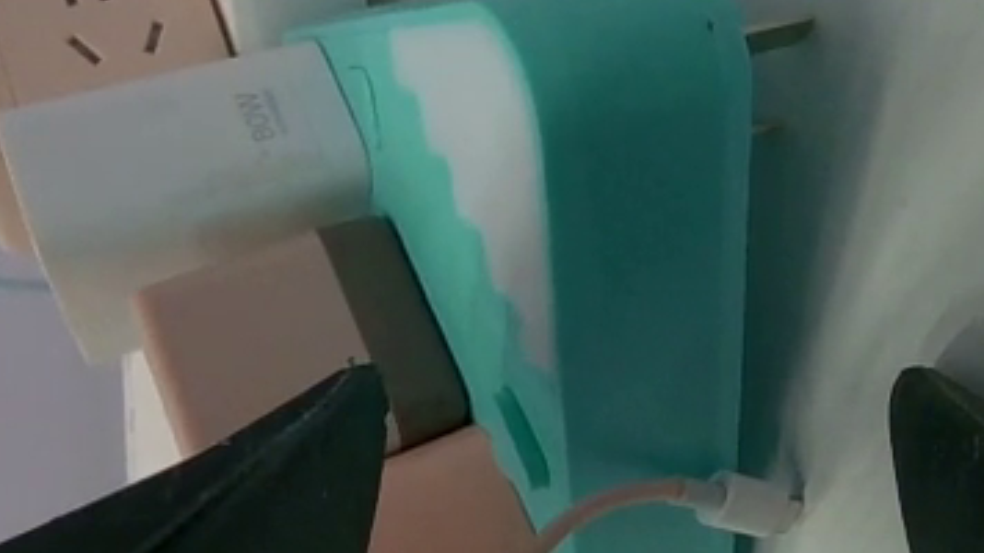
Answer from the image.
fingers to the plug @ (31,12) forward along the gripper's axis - 10 centimetres
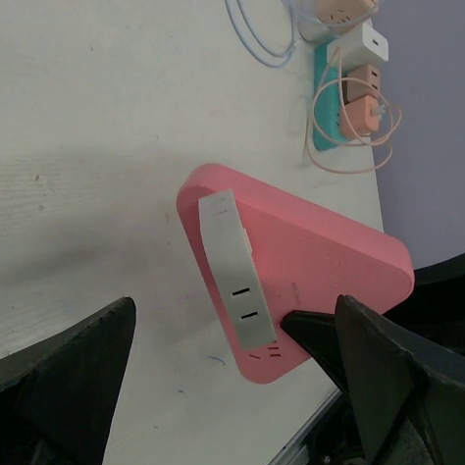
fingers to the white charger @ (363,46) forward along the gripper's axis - 39 centimetres
